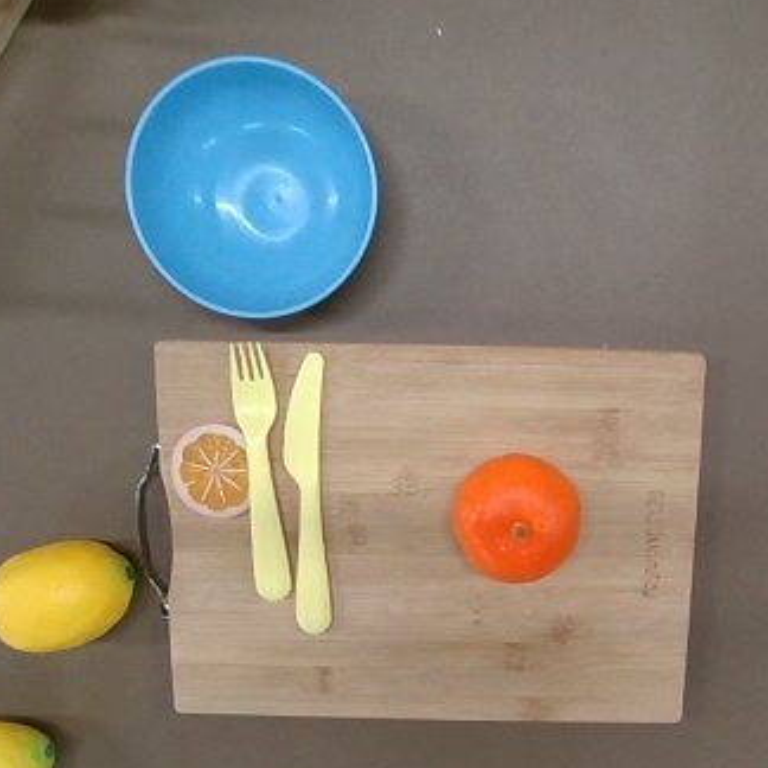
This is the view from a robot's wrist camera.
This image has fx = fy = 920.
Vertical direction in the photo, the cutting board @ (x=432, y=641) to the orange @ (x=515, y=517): up.
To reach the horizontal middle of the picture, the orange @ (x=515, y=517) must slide left.
